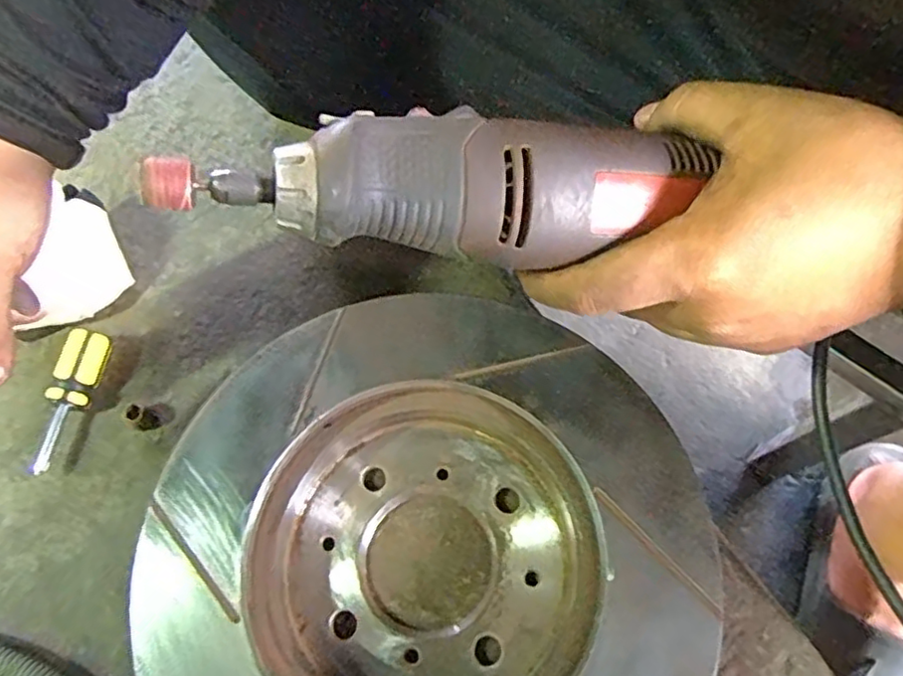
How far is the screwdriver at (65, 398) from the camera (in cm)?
35.2
